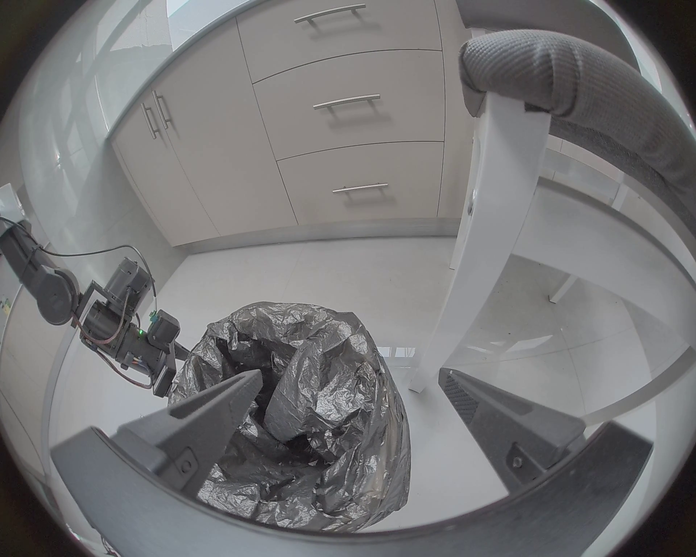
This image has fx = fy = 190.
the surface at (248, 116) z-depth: 36 centimeters
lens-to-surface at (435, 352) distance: 19 centimeters
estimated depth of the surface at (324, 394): 15 centimeters
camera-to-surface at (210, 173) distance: 49 centimeters
